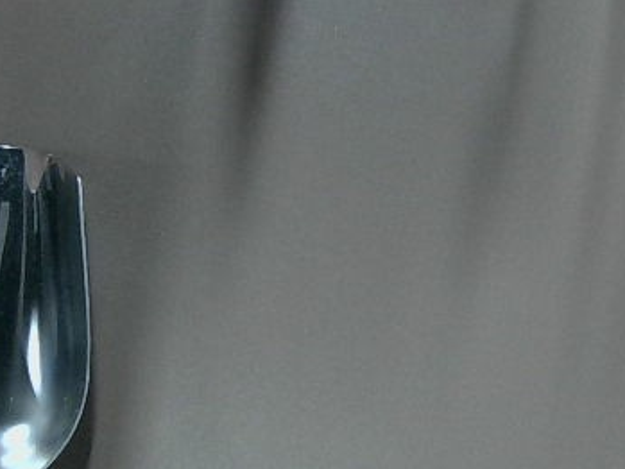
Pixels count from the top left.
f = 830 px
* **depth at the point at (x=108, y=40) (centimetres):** 36.3
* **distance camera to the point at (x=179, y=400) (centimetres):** 35.5
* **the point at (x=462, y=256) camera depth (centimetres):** 37.0
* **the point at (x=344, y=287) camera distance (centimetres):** 36.4
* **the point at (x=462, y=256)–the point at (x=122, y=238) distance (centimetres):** 14.9
